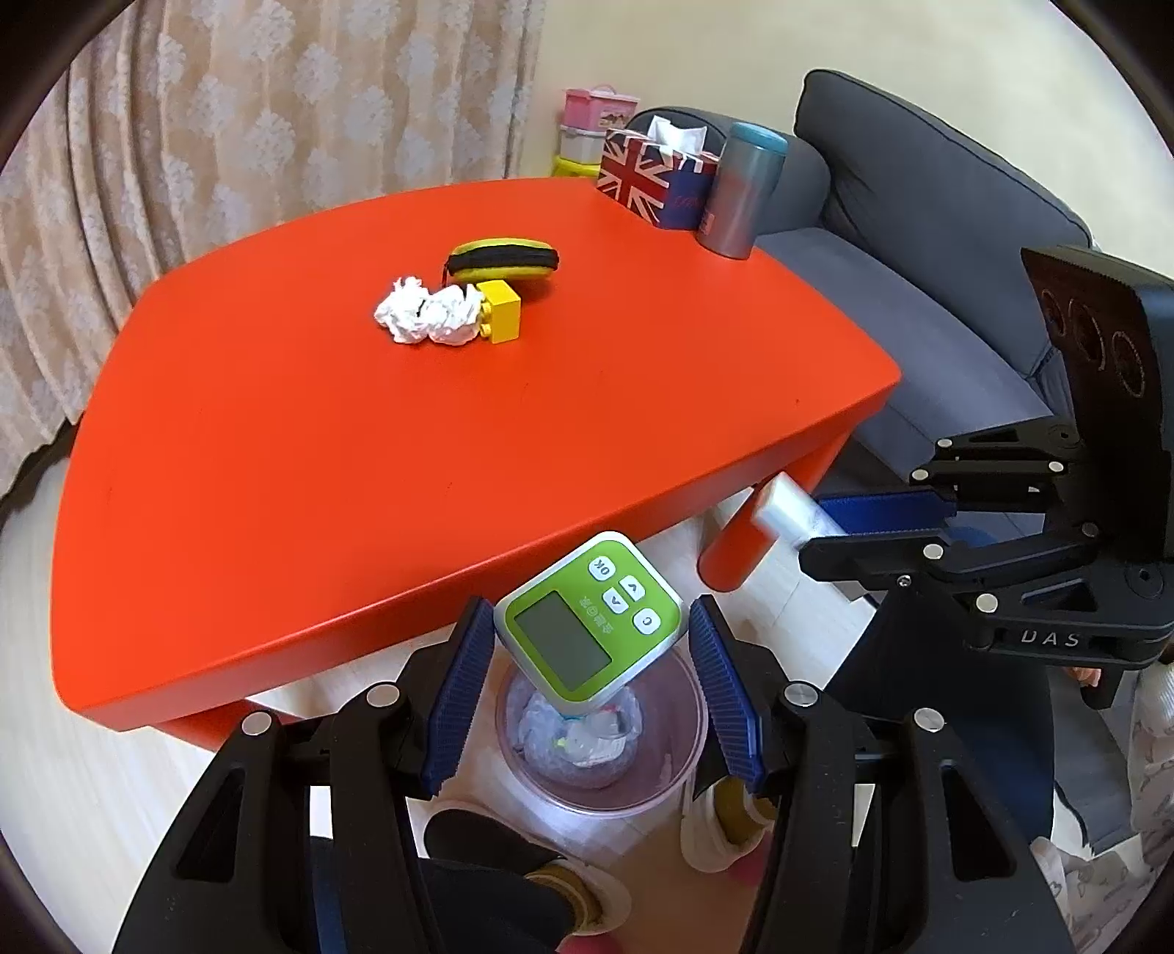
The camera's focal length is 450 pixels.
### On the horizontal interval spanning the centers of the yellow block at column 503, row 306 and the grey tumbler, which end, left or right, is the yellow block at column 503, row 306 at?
Left

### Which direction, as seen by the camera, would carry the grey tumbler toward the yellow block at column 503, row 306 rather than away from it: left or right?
Left

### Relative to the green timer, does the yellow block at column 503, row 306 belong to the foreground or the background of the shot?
The background

